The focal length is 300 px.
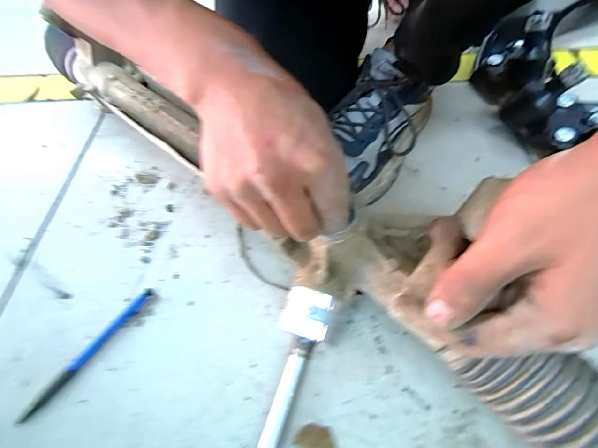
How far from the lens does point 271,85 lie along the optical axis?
159mm

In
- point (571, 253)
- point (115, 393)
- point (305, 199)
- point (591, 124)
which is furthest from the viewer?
point (591, 124)

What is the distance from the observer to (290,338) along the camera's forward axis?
277 mm

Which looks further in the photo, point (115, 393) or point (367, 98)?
point (367, 98)

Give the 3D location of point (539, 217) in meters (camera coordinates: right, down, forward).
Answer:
(0.099, -0.003, 0.123)

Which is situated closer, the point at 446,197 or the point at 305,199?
the point at 305,199

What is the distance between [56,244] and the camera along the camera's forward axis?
0.337 meters

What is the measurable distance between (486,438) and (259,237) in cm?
26.6

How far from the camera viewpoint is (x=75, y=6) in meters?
0.199

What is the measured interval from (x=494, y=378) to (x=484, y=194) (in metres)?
0.120

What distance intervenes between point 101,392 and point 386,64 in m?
0.414

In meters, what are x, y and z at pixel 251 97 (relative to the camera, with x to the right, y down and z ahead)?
(-0.025, -0.068, 0.159)

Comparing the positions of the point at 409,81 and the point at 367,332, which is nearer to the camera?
the point at 367,332

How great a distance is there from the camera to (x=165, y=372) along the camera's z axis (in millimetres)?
267

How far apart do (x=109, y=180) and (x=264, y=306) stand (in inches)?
10.96

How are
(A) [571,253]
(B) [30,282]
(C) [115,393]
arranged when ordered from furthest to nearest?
1. (B) [30,282]
2. (C) [115,393]
3. (A) [571,253]

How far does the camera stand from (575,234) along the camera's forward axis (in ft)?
0.385

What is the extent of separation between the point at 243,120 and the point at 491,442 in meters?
0.298

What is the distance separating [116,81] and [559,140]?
54.9 cm

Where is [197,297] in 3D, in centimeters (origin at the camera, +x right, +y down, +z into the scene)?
(-10.4, 7.5, 30.2)

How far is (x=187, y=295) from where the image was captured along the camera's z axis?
11.92 inches

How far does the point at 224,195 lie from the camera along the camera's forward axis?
0.564 feet

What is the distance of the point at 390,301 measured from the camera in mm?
229
